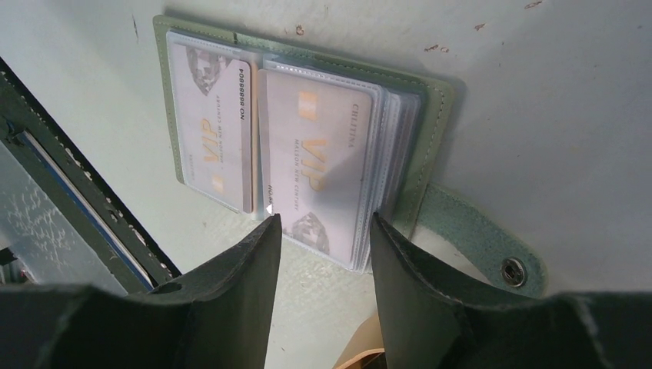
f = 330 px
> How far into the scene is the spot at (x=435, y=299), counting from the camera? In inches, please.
2.5 inches
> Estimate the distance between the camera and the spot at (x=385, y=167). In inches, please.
5.3 inches
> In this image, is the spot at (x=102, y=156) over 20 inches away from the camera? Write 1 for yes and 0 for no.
0
